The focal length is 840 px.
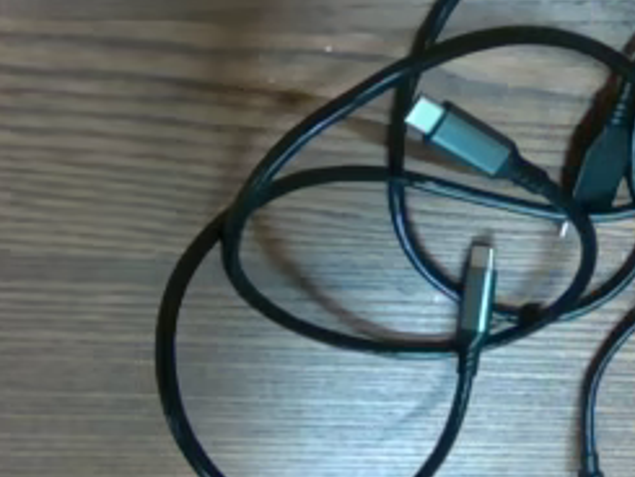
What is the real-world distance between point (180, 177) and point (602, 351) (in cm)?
15.2

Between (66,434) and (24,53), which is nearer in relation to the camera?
(24,53)

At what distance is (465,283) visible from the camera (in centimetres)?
27.9

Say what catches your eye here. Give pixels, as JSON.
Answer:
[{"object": "cables", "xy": [584, 198]}]

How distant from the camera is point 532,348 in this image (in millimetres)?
287

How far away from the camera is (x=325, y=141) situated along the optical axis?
0.267 meters

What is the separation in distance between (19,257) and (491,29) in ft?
0.537

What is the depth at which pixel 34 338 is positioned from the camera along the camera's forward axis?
303mm

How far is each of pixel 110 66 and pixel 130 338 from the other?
0.089m

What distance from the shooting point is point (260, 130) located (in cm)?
26.8

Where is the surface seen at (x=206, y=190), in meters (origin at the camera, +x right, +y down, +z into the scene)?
(-0.033, -0.014, 0.277)

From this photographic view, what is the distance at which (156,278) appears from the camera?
0.290 m

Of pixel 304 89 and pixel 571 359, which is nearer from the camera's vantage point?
pixel 304 89

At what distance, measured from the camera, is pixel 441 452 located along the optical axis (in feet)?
0.993

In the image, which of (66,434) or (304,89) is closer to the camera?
(304,89)

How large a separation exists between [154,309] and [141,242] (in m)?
0.024

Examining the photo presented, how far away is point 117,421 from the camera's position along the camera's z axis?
0.312 metres

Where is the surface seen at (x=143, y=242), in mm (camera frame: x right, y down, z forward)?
(-53, 2, 286)
